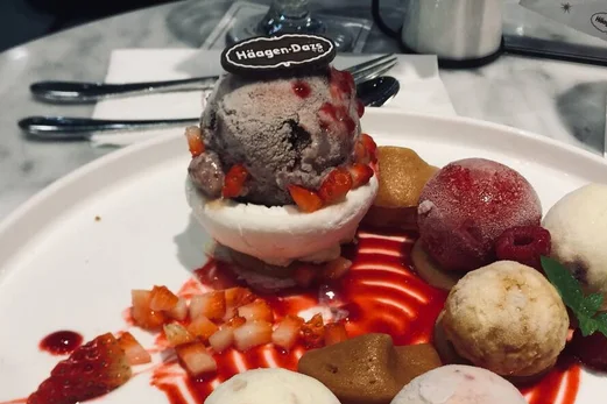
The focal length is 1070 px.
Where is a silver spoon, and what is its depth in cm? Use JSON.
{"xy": [112, 125], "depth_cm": 46.6}
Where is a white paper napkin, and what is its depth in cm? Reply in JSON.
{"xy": [207, 63], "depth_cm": 52.7}
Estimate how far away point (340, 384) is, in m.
0.340
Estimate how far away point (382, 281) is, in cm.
39.8
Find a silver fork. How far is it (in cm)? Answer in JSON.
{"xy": [169, 85], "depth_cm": 48.8}
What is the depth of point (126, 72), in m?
0.500
